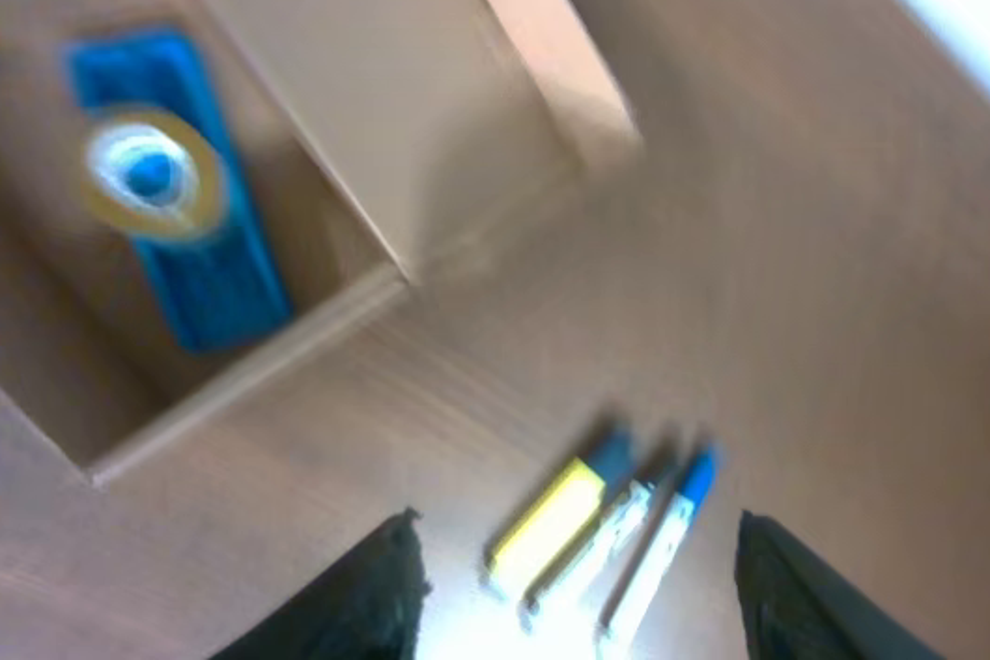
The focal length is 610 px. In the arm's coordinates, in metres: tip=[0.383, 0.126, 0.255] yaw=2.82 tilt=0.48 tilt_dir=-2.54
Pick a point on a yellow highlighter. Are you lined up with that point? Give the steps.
Yellow highlighter: pixel (527, 546)
Where the gripper would land: (445, 360)
Gap right in the picture ≈ 0.043 m
Gap up in the picture ≈ -0.108 m
Picture right, in the arm's axes = (cos(yaw), sin(yaw)) = (cos(2.82), sin(2.82)) = (-0.949, 0.316)
Picture up, in the arm's axes = (-sin(yaw), cos(yaw)) = (-0.316, -0.949)
Move = gap right × picture right + gap up × picture up = 0.043 × (-0.949, 0.316) + (-0.108) × (-0.316, -0.949) = (-0.007, 0.116) m
Goal = tip + move = (0.383, 0.126) + (-0.007, 0.116) = (0.376, 0.242) m
Length of the move = √((-0.007)² + 0.116²) = 0.116 m
Lined up (within 0.02 m)? 0.116 ≥ 0.02, so no
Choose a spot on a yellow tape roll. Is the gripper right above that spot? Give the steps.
Yellow tape roll: pixel (154, 184)
Where the gripper would land: (445, 360)
Gap right in the picture ≈ -0.131 m
Gap up in the picture ≈ 0.087 m
Picture right, in the arm's axes = (cos(yaw), sin(yaw)) = (cos(2.82), sin(2.82)) = (-0.949, 0.316)
Picture up, in the arm's axes = (-sin(yaw), cos(yaw)) = (-0.316, -0.949)
Move = gap right × picture right + gap up × picture up = -0.131 × (-0.949, 0.316) + 0.087 × (-0.316, -0.949) = (0.097, -0.124) m
Goal = tip + move = (0.383, 0.126) + (0.097, -0.124) = (0.480, 0.002) m
Length of the move = √(0.097² + (-0.124)²) = 0.157 m
Lined up (within 0.02 m)? 0.157 ≥ 0.02, so no
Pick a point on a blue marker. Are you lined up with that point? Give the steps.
Blue marker: pixel (619, 625)
Where the gripper would land: (445, 360)
Gap right in the picture ≈ 0.104 m
Gap up in the picture ≈ -0.169 m
Picture right, in the arm's axes = (cos(yaw), sin(yaw)) = (cos(2.82), sin(2.82)) = (-0.949, 0.316)
Picture up, in the arm's axes = (-sin(yaw), cos(yaw)) = (-0.316, -0.949)
Move = gap right × picture right + gap up × picture up = 0.104 × (-0.949, 0.316) + (-0.169) × (-0.316, -0.949) = (-0.045, 0.193) m
Goal = tip + move = (0.383, 0.126) + (-0.045, 0.193) = (0.338, 0.319) m
Length of the move = √((-0.045)² + 0.193²) = 0.198 m
Lined up (within 0.02 m)? 0.198 ≥ 0.02, so no
